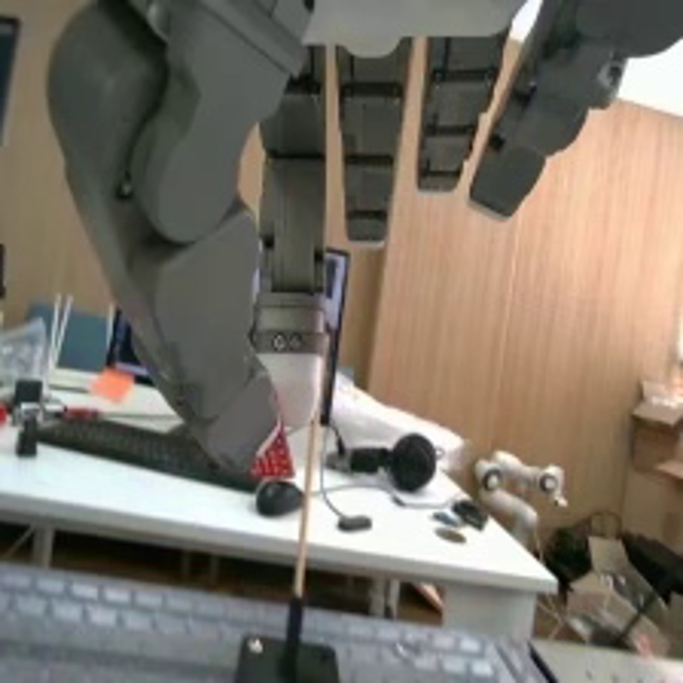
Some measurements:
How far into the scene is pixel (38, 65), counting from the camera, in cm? about 255cm
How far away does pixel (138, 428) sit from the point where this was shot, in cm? about 92cm
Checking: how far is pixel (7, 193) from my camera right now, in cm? about 254cm
